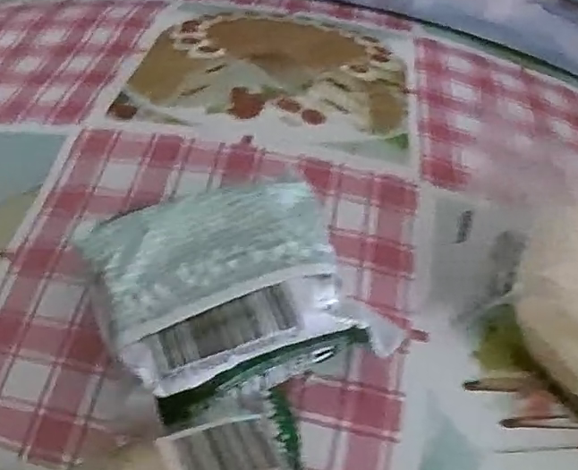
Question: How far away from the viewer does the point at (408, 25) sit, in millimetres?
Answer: approx. 285 mm

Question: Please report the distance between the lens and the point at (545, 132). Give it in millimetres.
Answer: approx. 235 mm

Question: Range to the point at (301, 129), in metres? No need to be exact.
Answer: approx. 0.21 m

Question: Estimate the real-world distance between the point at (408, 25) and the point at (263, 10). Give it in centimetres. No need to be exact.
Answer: approx. 8 cm

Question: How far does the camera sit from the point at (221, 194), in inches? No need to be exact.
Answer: approx. 6 in

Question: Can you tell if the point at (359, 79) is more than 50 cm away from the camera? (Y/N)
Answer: N

